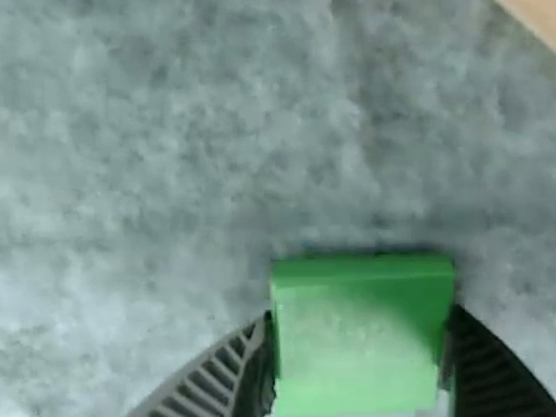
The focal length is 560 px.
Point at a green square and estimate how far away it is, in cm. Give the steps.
Location: (362, 332)
Endpoints: (276, 336), (446, 333)
Span in the image = √((446 - 276)² + (336 - 333)²) = 170 px
True span ≈ 3.5 cm
Distance from the camera = focal length · true span / span in the image = 560 · 3.5 / 170 = 11.5 cm
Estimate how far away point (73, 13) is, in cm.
9.3
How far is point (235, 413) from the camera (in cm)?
9.6
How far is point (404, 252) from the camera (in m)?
0.117
